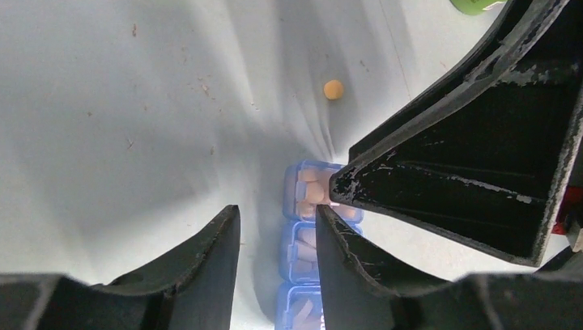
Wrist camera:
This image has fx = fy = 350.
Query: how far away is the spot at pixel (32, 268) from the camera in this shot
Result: It's 126 mm away.
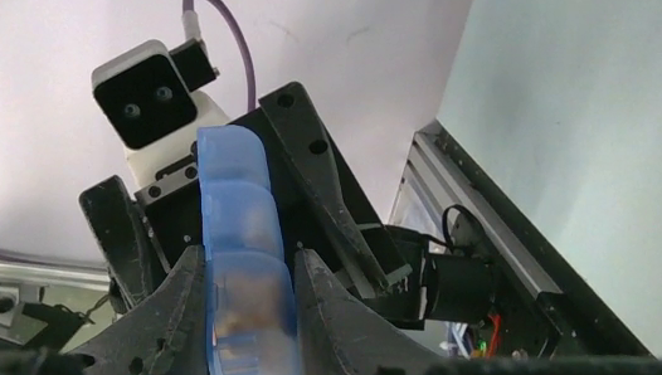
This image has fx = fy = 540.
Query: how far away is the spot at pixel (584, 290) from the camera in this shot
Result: It's 427 mm away.
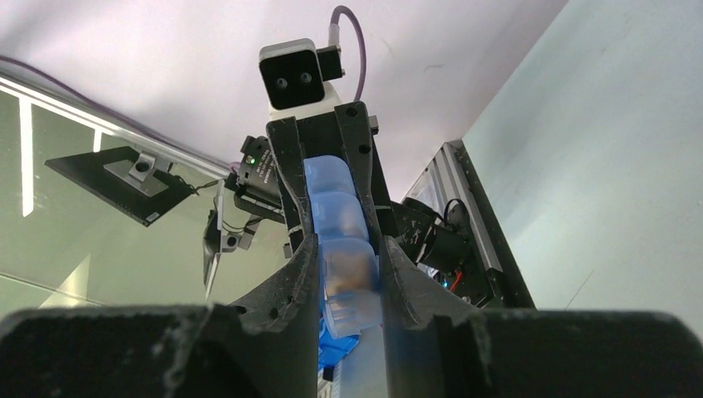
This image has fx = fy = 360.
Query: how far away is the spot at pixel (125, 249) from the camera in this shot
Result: It's 1380 mm away.
